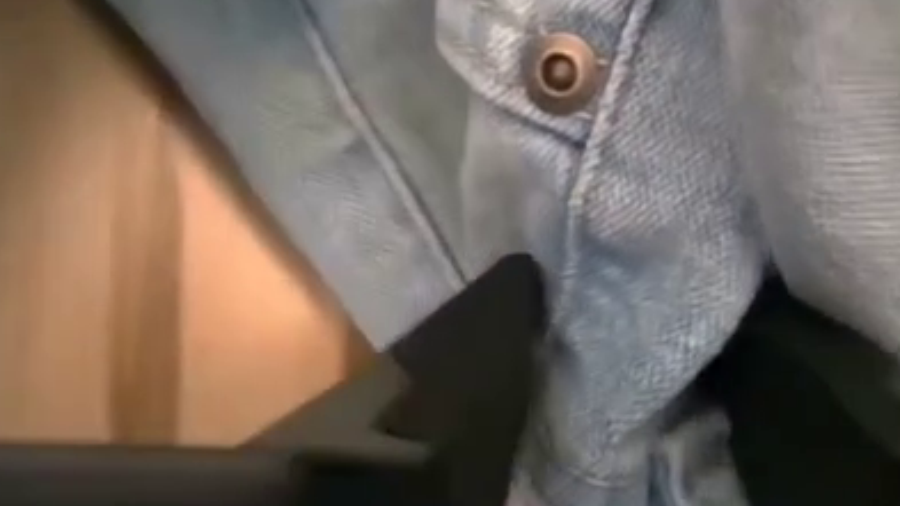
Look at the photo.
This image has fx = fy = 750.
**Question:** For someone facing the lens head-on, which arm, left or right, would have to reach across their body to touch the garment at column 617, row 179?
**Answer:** right

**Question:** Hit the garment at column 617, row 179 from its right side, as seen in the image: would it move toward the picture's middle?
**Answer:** yes

